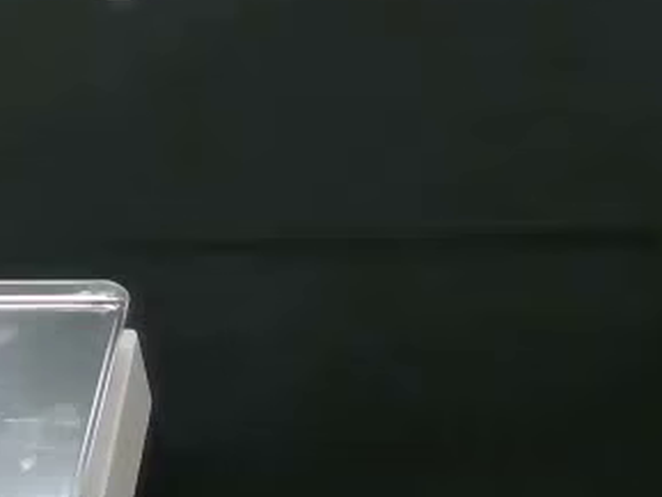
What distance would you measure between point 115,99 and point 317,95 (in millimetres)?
132

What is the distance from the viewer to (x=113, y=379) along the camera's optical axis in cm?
63.6

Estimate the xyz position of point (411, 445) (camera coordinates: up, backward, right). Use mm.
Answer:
(-97, -680, 39)

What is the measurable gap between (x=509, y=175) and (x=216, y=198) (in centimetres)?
17.8

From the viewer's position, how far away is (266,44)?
0.985 metres

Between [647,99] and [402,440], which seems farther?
[647,99]

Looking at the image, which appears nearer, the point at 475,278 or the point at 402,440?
the point at 402,440

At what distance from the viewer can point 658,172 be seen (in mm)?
848

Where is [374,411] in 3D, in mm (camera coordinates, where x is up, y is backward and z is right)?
(-82, -699, 22)

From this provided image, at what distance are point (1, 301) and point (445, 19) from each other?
44.4 cm

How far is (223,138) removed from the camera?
0.896 metres

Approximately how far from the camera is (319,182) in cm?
85.4

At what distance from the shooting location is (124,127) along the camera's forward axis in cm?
90.9

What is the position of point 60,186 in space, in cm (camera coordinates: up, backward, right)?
(3.7, -86.1, -16.2)

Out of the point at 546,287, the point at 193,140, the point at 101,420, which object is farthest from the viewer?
the point at 193,140

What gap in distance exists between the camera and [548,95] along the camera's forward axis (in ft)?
3.022

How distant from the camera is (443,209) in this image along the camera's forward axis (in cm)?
82.8

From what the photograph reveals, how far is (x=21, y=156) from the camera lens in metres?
0.886

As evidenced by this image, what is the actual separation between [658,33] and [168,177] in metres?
0.364

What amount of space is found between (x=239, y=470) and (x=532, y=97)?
368 millimetres

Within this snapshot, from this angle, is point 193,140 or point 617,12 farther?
point 617,12

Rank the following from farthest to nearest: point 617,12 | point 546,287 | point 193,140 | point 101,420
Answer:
point 617,12, point 193,140, point 546,287, point 101,420

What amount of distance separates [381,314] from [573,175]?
17.3 centimetres
